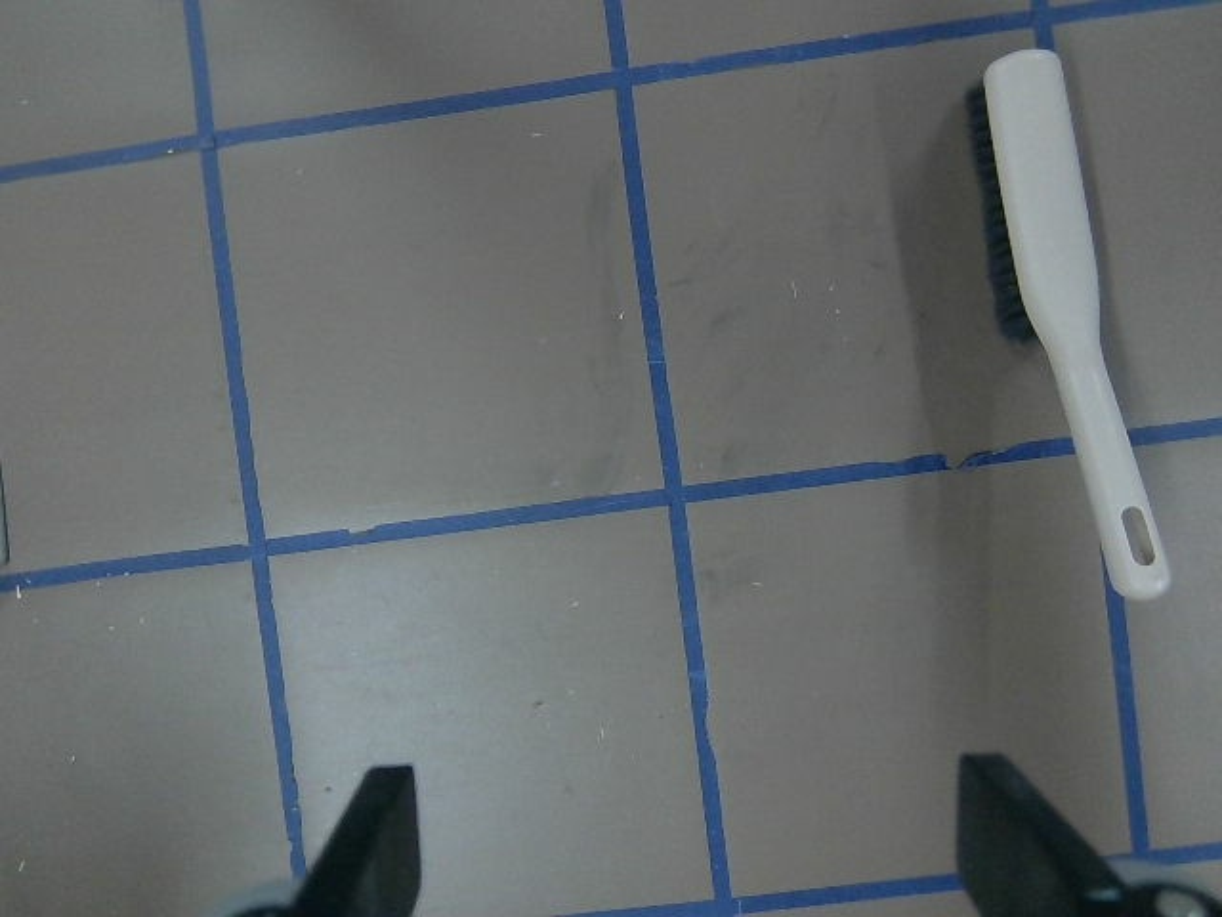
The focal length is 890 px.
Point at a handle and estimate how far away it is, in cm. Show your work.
Location: (1131, 539)
Edge pixels: (1075, 349), (1147, 599)
Span in the image = √((1147 - 1075)² + (599 - 349)²) = 260 px
Actual span ≈ 12.4 cm
Depth = focal length × actual span / span in the image = 890 × 12.4 / 260 = 42.4 cm
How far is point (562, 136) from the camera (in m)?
0.502
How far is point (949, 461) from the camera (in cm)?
49.9
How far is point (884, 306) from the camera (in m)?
0.498
